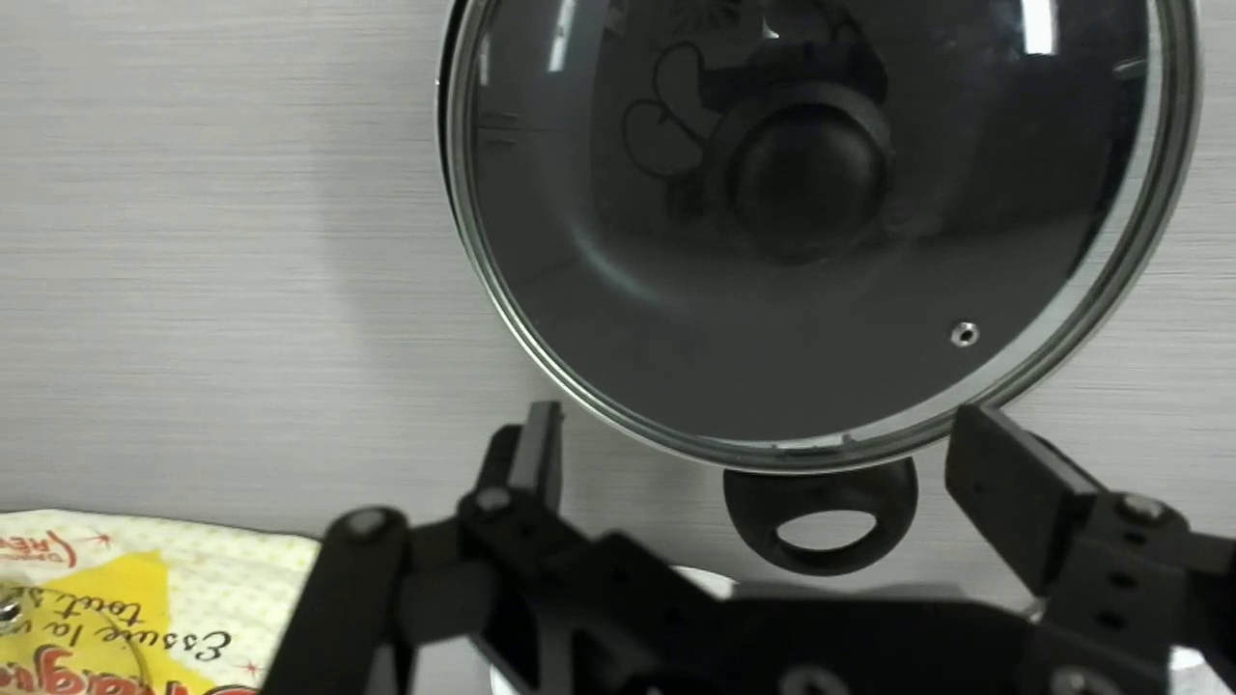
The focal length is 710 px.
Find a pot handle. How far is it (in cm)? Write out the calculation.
Location: (821, 491)
Edge pixels: (734, 526), (915, 514)
Size in pixels = sqrt((915 - 734)**2 + (526 - 514)**2) = 181 px
True size ~ 8.5 cm
Depth = focal length * true size / size in pixels = 710 * 8.5 / 181 = 33.3 cm
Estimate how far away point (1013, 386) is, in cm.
28.2
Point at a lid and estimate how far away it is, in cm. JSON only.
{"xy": [772, 328], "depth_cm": 35.4}
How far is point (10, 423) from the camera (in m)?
0.48
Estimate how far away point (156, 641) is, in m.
0.53
